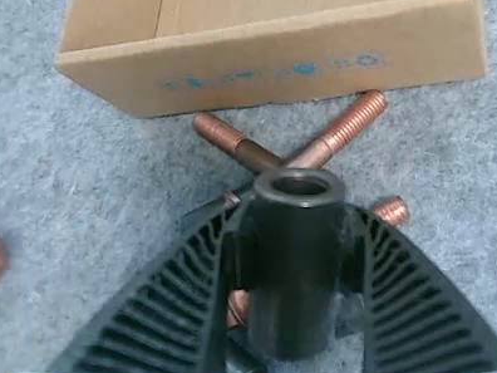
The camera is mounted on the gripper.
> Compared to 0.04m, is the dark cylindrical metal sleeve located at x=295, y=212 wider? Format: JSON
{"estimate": false}
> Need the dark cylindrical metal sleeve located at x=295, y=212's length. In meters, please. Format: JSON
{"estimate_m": 0.041}
